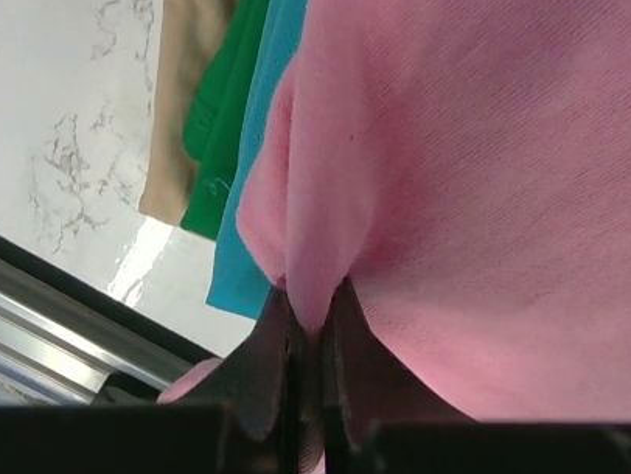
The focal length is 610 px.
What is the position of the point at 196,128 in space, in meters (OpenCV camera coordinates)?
(-0.048, -0.044, 0.243)

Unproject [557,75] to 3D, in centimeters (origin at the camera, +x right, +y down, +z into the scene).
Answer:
(5.4, -3.6, 13.4)

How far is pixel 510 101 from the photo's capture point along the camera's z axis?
13.5 cm

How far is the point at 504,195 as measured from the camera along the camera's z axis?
0.144 meters

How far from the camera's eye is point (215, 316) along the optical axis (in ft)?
1.033

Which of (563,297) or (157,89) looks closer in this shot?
(563,297)

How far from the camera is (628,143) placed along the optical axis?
0.466 ft

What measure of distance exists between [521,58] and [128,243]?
0.219 m

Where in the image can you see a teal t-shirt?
(280, 64)

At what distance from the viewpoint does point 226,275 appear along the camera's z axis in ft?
0.685

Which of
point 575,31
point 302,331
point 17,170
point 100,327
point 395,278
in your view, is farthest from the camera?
point 100,327

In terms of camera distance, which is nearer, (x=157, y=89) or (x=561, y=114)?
(x=561, y=114)

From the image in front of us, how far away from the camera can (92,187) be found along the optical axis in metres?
0.283

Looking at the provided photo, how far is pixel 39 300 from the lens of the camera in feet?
1.094

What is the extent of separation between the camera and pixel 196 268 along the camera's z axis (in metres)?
0.299

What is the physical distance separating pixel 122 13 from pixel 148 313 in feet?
0.512

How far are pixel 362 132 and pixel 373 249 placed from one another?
0.098ft

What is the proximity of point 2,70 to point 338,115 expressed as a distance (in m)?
0.196
